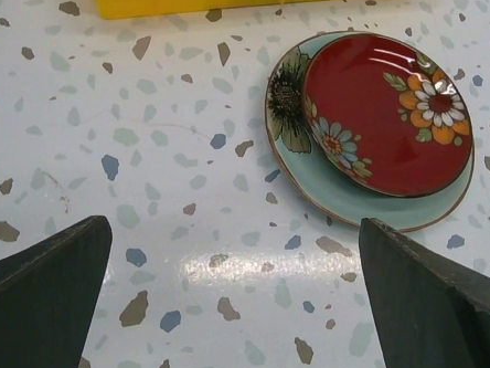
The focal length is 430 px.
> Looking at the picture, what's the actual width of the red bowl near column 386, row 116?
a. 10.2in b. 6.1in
b
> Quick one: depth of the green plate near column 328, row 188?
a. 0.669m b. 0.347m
b
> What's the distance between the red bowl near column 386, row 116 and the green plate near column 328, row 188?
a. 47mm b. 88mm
b
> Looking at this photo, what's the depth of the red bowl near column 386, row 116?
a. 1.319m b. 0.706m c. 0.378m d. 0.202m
c
